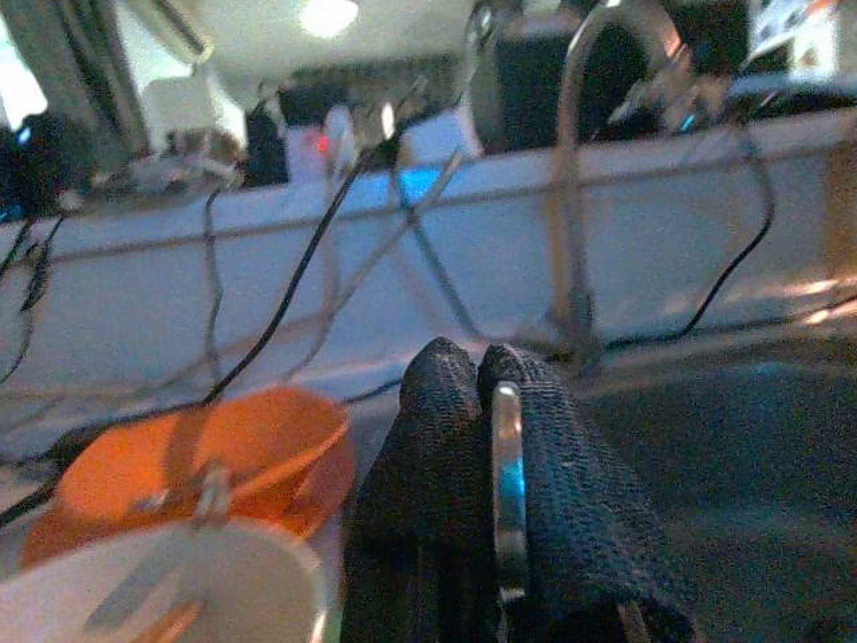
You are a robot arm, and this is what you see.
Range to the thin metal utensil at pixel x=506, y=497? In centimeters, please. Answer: I'd say 6.0 centimeters.
